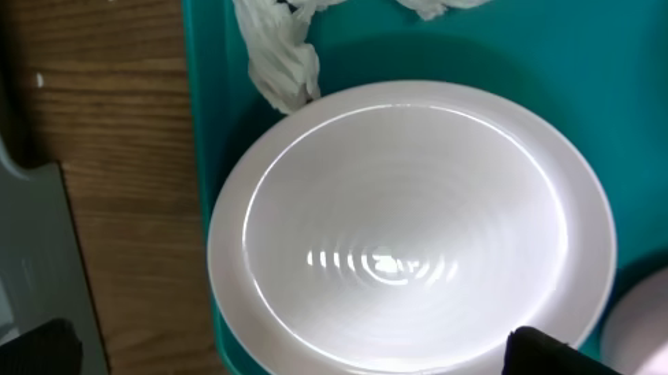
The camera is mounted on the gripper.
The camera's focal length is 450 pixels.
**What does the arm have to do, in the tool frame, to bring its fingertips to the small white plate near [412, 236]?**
60 mm to the right, then 47 mm down, then 118 mm forward

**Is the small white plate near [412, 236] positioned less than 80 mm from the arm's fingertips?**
no

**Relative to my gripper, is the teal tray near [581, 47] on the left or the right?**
right

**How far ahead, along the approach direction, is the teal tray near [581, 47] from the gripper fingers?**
roughly 119 mm

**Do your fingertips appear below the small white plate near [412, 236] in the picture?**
yes

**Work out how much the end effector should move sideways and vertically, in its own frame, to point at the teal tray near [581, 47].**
119 mm to the right, then 44 mm up

